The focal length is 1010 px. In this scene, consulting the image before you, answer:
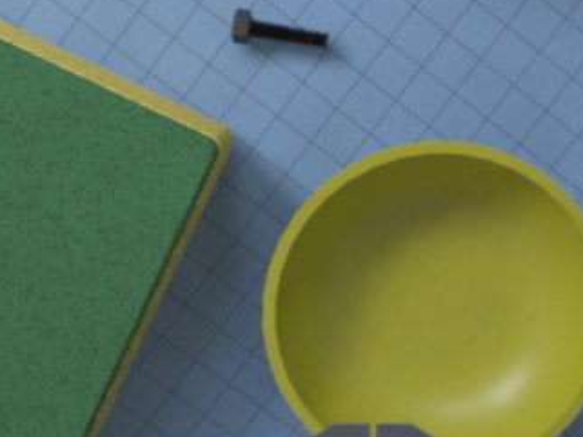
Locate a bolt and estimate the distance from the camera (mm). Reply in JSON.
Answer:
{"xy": [273, 31], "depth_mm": 258}

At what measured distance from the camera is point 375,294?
0.270 meters

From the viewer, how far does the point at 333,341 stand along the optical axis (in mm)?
270

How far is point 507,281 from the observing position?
0.877 ft

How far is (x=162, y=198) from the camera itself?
234 mm

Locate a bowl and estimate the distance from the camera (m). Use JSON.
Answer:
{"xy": [440, 300], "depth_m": 0.269}

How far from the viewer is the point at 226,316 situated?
27.7cm

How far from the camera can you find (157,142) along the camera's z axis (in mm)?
232

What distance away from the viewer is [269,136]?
0.881ft

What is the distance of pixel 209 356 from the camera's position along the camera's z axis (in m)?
0.280
